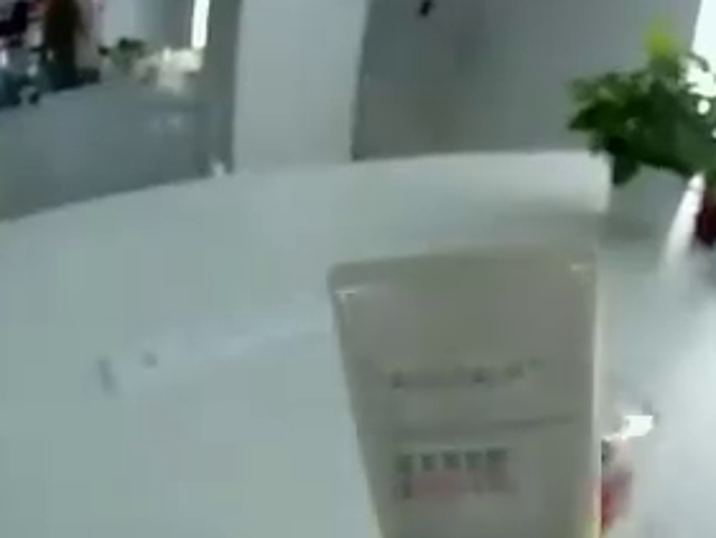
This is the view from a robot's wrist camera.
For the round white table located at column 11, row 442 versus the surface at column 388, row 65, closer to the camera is the round white table located at column 11, row 442.
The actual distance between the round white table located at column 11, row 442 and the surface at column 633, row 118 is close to 0.94 m.
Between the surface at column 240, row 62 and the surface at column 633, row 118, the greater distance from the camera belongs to the surface at column 240, row 62.
